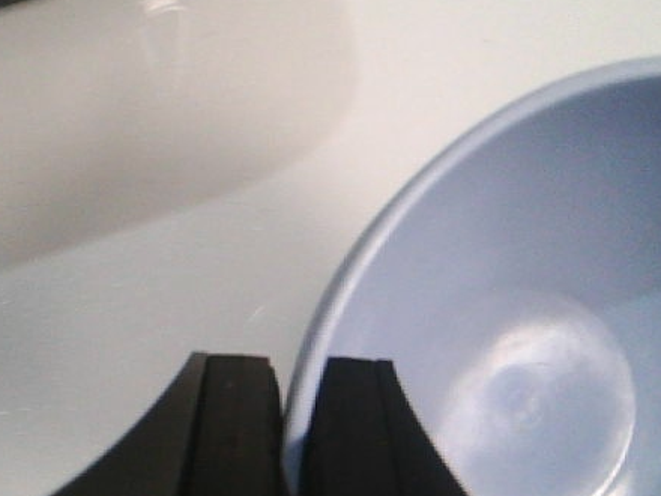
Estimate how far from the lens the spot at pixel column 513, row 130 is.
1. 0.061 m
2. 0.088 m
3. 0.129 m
3
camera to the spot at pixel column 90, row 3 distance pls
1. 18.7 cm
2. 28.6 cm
2
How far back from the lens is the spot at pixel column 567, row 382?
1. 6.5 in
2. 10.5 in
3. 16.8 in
1
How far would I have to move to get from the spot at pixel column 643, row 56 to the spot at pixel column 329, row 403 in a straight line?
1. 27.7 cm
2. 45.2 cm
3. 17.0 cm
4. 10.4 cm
1
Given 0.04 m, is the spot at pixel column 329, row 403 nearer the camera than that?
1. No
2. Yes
1
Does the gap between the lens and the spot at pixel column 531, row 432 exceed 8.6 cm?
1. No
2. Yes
2
